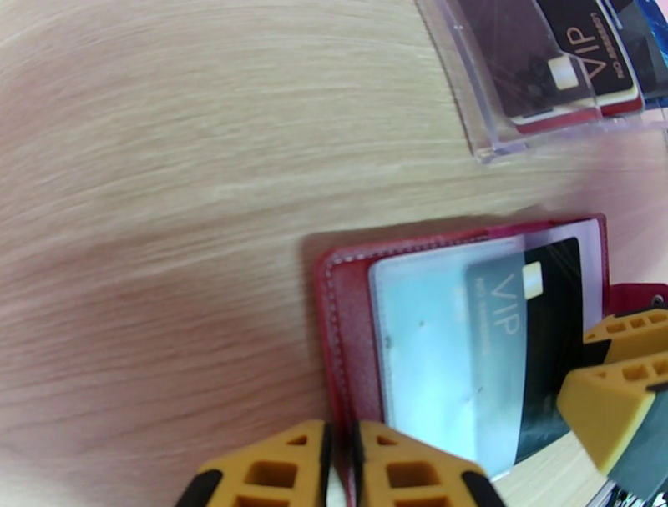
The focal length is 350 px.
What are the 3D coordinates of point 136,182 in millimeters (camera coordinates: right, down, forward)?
(-49, -19, 74)

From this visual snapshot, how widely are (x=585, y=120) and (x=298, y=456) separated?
0.128m

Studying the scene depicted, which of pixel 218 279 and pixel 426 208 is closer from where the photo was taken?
pixel 218 279

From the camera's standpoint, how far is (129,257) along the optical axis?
0.074 m

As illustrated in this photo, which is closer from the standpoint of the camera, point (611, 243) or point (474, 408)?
point (474, 408)

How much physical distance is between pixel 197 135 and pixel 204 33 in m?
0.033

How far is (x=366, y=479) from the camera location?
2.38 inches

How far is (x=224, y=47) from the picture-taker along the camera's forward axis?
0.262ft

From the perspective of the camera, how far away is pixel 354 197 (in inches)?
3.74

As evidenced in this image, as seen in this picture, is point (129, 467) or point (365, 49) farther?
point (365, 49)

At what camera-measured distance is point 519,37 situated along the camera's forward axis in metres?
0.086

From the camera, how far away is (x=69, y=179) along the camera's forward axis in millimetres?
67

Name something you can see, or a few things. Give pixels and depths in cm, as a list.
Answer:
- bench [167, 209]: 7.7 cm
- card holder [342, 334]: 9.1 cm

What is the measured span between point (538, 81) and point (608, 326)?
0.107 m

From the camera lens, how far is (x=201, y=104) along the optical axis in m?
0.079

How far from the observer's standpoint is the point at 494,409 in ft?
0.338

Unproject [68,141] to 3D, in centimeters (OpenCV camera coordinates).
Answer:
(-7.1, -3.1, 6.6)

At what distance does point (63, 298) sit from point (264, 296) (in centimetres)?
5.5
